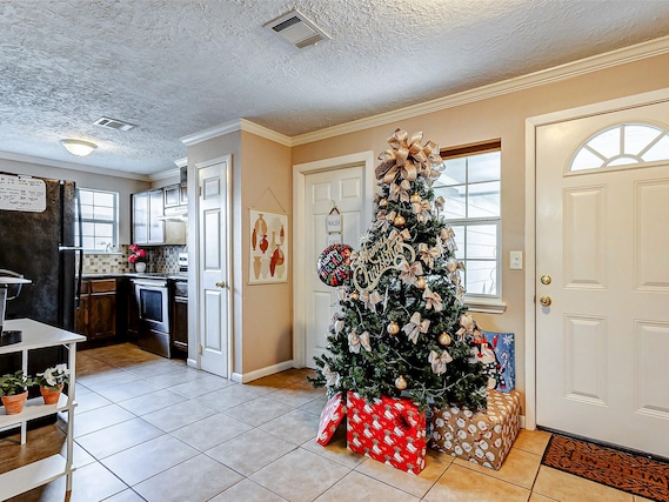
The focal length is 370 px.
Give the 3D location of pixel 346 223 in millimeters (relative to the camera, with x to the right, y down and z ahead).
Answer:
(115, -257, 3502)

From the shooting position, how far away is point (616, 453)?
2.13 meters

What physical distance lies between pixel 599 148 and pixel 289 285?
9.31 ft

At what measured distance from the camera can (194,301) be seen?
150 inches

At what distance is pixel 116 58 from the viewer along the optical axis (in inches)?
92.0

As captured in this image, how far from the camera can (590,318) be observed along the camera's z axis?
89.3 inches

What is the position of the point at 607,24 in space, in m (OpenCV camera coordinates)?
(1.44, -1.20, 1.92)

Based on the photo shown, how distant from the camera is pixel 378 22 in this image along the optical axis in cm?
196

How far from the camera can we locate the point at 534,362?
245cm

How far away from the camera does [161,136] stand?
3.90 m

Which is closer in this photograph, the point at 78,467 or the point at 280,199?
the point at 78,467

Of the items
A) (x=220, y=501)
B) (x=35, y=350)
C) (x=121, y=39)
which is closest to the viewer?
(x=220, y=501)

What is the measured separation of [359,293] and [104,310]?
4.10 meters

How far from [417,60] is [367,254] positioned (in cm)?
127

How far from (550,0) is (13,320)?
3.40 metres

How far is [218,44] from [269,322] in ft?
7.95

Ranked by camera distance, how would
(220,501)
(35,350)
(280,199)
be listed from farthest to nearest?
(280,199), (35,350), (220,501)

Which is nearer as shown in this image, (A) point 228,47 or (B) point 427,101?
(A) point 228,47

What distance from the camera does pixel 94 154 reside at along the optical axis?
465 cm

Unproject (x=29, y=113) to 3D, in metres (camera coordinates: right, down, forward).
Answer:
(-2.64, -1.19, 3.27)

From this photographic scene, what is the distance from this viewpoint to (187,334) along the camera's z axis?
413 cm

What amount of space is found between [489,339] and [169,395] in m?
2.60

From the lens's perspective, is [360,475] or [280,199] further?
[280,199]
